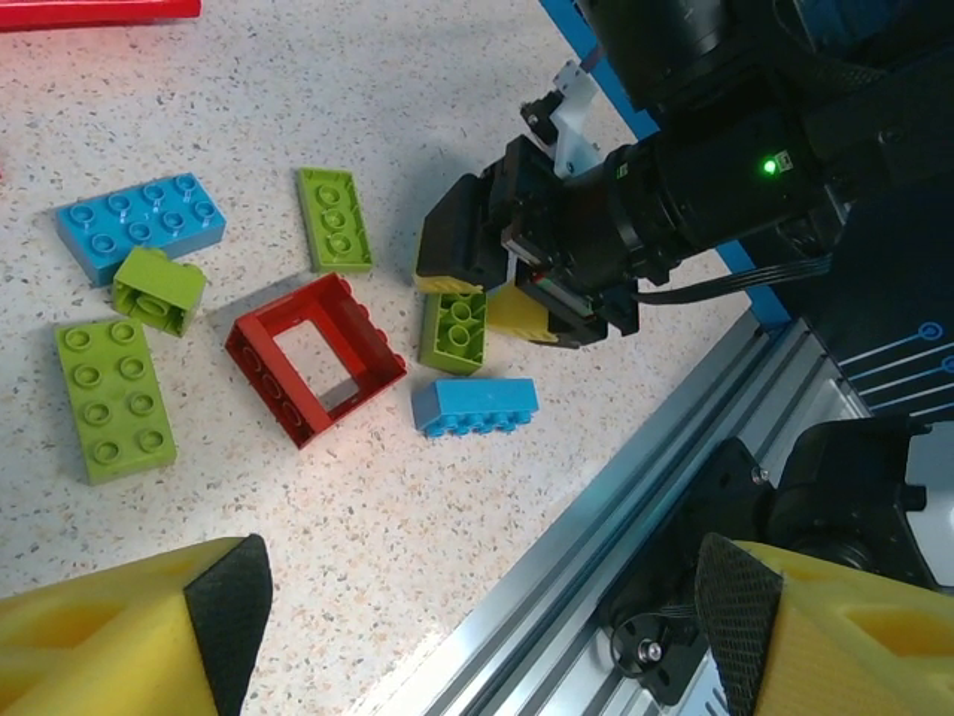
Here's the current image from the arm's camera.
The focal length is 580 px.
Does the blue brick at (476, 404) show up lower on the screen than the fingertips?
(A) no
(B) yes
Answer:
A
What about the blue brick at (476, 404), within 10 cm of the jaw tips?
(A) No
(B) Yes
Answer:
A
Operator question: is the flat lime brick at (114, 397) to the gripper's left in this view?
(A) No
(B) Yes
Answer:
B
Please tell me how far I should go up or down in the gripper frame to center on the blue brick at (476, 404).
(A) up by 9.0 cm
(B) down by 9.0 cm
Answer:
B
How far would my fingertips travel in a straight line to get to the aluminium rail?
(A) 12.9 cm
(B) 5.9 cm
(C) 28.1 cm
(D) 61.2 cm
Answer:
C
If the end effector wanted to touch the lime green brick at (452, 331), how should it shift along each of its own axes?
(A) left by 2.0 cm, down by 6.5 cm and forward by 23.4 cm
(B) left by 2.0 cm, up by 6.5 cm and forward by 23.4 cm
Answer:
A
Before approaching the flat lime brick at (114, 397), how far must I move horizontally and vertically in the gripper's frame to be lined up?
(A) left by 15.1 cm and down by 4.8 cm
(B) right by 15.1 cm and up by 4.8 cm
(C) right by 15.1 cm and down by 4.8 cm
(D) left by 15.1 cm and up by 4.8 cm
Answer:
A
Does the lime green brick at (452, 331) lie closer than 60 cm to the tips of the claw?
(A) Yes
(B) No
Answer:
A
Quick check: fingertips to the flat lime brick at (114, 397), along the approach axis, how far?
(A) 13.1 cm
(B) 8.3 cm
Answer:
A
